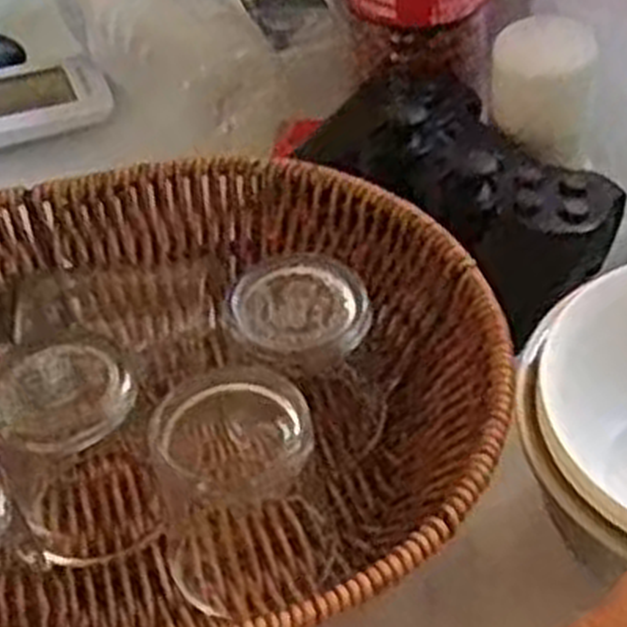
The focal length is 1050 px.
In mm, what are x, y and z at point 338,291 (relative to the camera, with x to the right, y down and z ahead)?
(8, -7, 337)

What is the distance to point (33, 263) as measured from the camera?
0.399m

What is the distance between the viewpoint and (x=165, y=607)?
1.086ft

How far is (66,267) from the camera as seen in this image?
402 mm

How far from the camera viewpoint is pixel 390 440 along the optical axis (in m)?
0.367

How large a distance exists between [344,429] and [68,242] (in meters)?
0.126

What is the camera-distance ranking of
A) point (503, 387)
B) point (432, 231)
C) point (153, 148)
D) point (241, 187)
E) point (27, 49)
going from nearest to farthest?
1. point (503, 387)
2. point (432, 231)
3. point (241, 187)
4. point (153, 148)
5. point (27, 49)

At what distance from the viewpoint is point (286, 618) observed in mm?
260

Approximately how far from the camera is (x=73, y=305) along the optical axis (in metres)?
0.404

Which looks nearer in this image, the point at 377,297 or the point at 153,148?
the point at 377,297

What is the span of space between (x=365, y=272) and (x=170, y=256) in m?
0.076

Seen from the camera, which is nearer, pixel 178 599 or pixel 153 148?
pixel 178 599

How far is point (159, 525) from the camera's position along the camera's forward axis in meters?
0.352

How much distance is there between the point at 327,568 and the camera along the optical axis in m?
0.337

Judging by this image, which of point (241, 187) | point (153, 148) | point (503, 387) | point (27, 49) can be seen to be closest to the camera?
point (503, 387)

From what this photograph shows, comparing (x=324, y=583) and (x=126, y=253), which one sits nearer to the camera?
(x=324, y=583)

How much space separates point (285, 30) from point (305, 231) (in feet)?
0.593

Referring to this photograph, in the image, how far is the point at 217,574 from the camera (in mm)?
338

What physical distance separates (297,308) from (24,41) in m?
0.321

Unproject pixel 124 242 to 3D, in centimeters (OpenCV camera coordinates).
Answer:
(-7.1, -2.6, 40.5)

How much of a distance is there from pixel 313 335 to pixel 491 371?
0.181ft

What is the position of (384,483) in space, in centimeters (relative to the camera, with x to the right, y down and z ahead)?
(2.4, 5.8, 35.7)

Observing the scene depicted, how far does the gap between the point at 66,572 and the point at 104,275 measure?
11.8 cm
